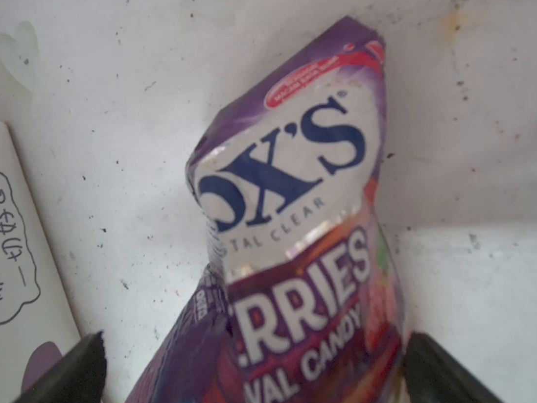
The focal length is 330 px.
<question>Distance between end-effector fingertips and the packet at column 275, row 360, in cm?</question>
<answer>Looks like 3.5 centimeters.</answer>
